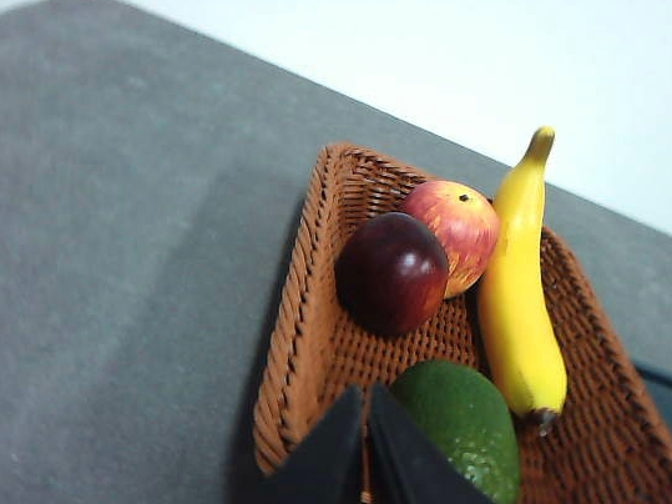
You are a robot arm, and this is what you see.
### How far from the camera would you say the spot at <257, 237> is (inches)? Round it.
Around 15 in.

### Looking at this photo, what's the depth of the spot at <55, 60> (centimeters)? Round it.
46 cm or so.

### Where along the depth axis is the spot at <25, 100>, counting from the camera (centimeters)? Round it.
39 cm or so.

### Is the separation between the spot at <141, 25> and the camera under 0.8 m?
Yep.

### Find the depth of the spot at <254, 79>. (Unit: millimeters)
614 mm, roughly.

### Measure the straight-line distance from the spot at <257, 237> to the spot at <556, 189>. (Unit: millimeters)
Straight line: 509 mm.

